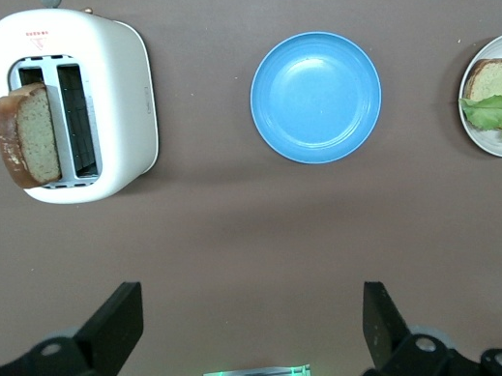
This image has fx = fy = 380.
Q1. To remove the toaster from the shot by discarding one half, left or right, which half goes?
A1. left

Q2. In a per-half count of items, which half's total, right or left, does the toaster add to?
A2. left

